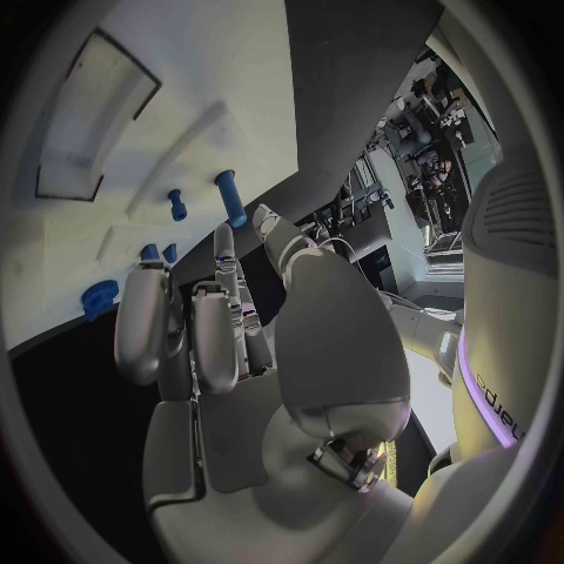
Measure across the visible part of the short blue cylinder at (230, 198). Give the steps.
Real size ≈ 4.5 cm
Opposite edges: (223, 172), (238, 226)
Size in pixels = sqrt((238 - 223)^2 + (226 - 172)^2) = 56 px
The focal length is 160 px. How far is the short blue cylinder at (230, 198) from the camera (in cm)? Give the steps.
Distance from the camera = focal length * real size / size in pixels = 160 * 4.5 / 56 = 12.9 cm
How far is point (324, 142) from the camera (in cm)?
18.5
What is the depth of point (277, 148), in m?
0.150
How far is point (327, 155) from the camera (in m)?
0.224
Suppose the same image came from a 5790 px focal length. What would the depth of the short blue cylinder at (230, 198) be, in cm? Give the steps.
Distance from the camera = focal length * real size / size in pixels = 5790 * 4.5 / 56 = 465.3 cm
